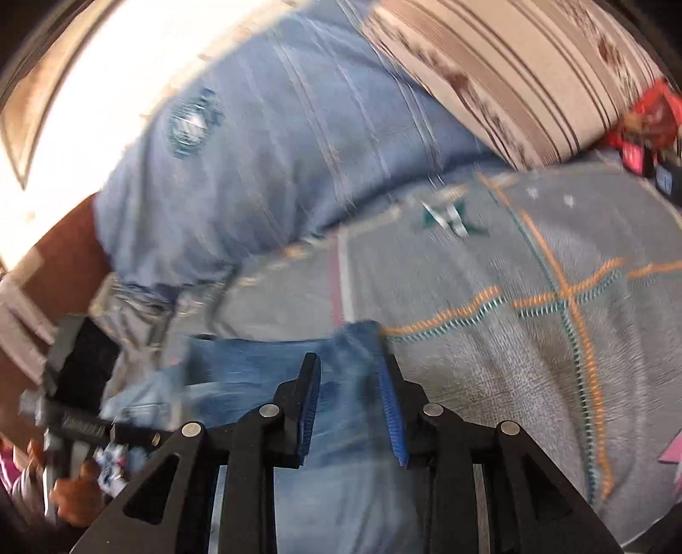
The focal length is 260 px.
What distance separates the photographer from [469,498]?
0.042 meters

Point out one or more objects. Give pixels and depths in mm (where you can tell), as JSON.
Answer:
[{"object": "blue striped quilt", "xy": [273, 149], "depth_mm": 394}, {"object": "bedspread", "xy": [533, 341], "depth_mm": 120}, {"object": "pants", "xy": [264, 375]}]

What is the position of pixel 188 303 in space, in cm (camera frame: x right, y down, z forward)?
(-32.7, 2.8, 47.9)

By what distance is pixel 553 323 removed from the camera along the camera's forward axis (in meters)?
0.119

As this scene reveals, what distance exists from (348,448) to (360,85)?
452 mm

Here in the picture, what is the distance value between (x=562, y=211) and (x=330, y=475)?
270 millimetres

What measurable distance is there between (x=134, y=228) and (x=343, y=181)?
53.5 centimetres

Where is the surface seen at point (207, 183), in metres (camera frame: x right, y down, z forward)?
(-0.270, -0.209, 0.437)

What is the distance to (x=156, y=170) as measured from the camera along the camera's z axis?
0.436 m

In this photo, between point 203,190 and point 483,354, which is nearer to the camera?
point 483,354

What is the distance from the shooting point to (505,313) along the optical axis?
5.55 inches

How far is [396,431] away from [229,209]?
493mm

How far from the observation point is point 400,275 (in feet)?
0.706

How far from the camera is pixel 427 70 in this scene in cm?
24.6

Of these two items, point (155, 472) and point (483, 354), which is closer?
point (155, 472)

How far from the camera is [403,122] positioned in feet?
1.121

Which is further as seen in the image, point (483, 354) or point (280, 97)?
point (280, 97)

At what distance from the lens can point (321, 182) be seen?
1.353ft
